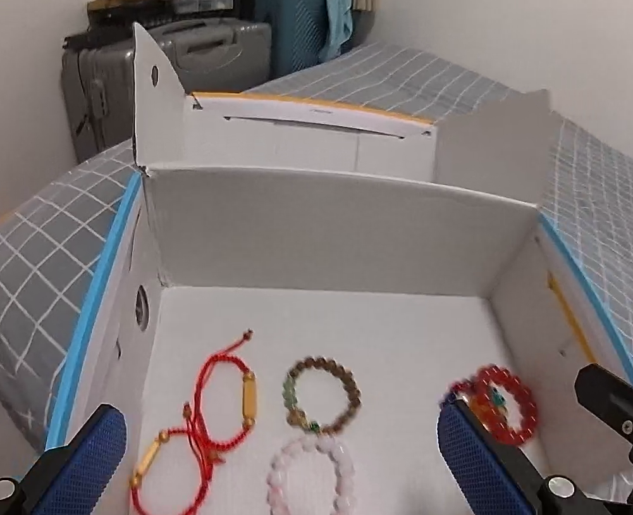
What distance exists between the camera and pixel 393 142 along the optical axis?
50.9cm

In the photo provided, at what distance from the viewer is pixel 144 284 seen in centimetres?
26.8

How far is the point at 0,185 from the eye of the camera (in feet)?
2.061

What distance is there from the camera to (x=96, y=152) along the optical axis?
0.711 meters

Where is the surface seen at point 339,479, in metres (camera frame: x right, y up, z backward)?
(0.018, -0.145, -0.228)

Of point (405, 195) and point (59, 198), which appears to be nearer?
point (405, 195)

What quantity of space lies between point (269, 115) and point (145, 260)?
0.929 feet

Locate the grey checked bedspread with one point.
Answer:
(632,242)

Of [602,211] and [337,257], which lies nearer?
[337,257]

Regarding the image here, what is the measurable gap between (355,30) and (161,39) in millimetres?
846

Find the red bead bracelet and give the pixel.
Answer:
[505,403]

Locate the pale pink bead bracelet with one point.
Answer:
(312, 495)

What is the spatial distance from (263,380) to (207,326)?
66 millimetres

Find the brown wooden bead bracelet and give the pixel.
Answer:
(325,403)

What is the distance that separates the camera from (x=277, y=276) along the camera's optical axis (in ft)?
1.083

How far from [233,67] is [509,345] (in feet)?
2.530

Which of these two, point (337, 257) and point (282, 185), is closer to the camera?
point (282, 185)

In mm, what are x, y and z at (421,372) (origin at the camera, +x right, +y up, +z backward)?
(87, -92, -301)

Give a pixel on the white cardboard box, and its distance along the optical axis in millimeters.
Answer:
(334, 217), 296 millimeters

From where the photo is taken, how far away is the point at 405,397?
0.925 feet

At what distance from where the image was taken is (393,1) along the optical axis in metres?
1.099

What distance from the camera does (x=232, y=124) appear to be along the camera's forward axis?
46.4cm
